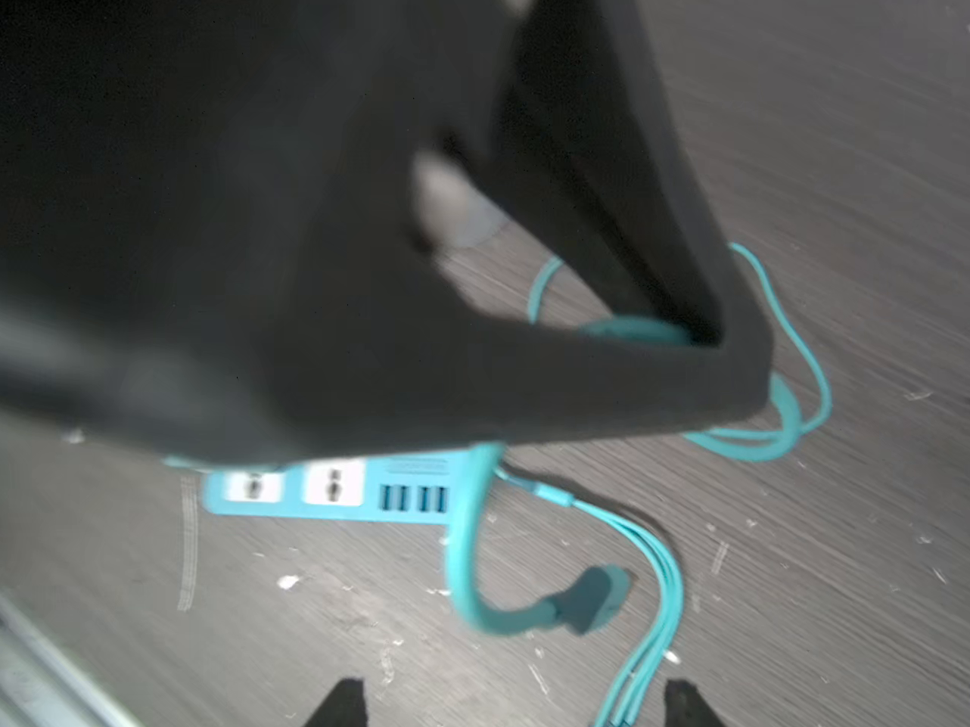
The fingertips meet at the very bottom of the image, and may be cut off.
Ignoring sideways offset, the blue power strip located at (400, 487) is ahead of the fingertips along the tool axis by 17.1cm.
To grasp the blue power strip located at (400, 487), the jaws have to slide left.
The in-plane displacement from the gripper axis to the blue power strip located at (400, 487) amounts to 7.8cm to the left and 7.1cm down.
